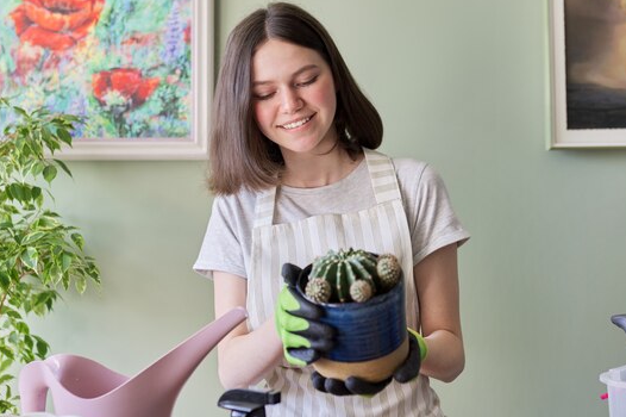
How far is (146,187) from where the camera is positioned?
1545 mm

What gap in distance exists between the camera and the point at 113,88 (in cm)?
154

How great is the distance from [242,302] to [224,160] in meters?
0.23

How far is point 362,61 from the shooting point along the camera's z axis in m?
1.53

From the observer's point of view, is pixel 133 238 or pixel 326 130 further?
pixel 133 238

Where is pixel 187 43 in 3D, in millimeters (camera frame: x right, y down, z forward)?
(-261, -343, 1537)

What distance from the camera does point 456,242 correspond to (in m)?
1.17

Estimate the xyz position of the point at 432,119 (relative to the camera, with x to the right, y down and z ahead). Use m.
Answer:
(0.24, -0.18, 1.53)

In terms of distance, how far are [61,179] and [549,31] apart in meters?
1.05

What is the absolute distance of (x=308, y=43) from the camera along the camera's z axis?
1145 mm

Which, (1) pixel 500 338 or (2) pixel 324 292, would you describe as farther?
(1) pixel 500 338

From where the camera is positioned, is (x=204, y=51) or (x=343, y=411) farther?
(x=204, y=51)

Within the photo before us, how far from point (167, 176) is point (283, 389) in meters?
0.57

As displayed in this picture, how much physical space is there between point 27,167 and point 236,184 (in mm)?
448

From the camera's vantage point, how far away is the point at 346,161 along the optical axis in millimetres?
1259

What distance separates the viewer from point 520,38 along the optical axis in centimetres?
153

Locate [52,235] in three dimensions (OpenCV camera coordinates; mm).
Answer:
(-473, 49, 1343)

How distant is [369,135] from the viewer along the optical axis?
4.11 ft

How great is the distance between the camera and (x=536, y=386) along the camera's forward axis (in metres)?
1.52

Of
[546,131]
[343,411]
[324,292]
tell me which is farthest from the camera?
[546,131]

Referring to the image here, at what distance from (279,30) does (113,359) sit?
796 mm

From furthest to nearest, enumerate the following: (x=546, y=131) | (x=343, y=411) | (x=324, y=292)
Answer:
(x=546, y=131)
(x=343, y=411)
(x=324, y=292)

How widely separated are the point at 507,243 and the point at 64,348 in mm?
937
